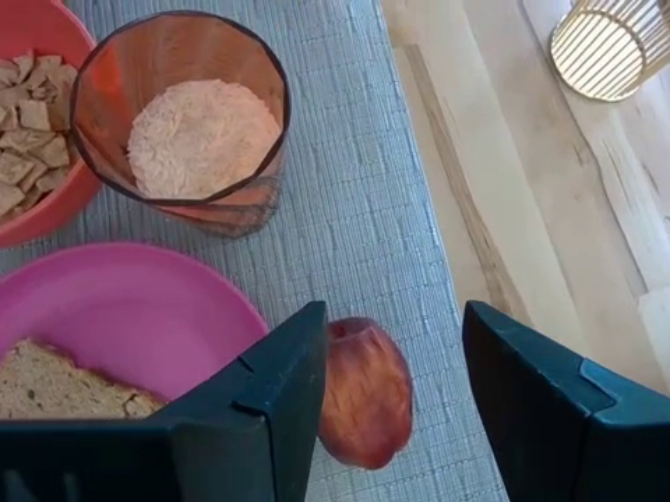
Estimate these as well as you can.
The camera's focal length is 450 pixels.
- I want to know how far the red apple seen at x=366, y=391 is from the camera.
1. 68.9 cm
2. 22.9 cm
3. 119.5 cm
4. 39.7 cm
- 2.
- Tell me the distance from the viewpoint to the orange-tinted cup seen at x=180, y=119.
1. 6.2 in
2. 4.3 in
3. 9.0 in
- 3.
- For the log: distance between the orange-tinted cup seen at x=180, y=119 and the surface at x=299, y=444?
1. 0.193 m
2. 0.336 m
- 1.
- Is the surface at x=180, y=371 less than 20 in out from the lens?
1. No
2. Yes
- 2.
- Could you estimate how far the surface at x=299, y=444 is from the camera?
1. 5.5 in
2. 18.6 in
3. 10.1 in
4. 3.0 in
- 4.
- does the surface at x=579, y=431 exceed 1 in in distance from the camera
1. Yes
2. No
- 1.
